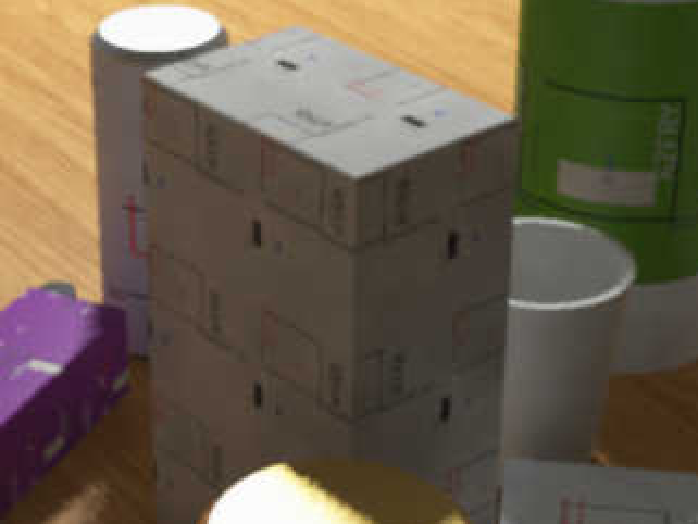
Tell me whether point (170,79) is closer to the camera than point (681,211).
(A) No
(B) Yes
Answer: B
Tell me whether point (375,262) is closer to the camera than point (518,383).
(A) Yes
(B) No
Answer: A
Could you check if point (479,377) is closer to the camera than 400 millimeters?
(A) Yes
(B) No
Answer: B
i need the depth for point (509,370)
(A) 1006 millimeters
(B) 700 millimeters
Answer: B
